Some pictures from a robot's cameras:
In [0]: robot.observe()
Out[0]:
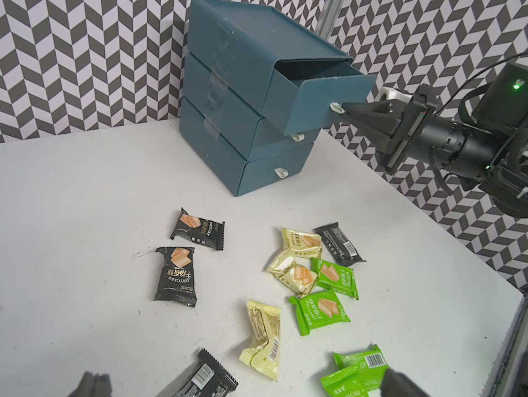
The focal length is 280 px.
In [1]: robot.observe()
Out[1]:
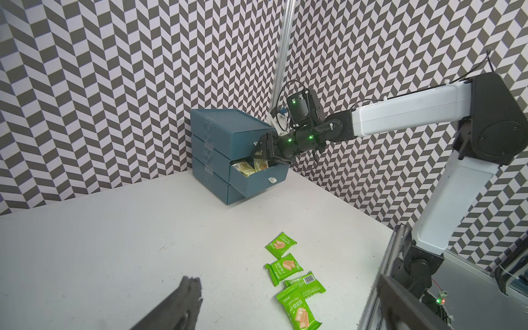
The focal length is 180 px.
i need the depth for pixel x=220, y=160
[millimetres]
549 millimeters

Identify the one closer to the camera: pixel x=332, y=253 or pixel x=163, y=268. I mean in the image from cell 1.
Pixel x=163, y=268

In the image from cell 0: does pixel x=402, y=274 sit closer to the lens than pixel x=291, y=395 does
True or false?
False

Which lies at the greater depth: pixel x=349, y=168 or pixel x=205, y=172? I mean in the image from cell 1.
Pixel x=349, y=168

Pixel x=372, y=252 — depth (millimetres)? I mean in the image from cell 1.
561 millimeters

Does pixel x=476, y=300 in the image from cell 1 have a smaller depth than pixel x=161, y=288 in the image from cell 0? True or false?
False

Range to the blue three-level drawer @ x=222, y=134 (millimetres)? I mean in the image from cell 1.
508 millimeters

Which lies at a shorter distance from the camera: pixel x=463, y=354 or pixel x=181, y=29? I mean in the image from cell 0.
Pixel x=463, y=354

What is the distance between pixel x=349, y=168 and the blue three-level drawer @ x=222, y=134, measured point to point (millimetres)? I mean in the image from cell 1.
550 millimeters

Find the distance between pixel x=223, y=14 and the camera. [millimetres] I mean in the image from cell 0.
447 millimeters

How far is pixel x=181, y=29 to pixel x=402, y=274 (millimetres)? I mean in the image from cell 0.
591 millimeters

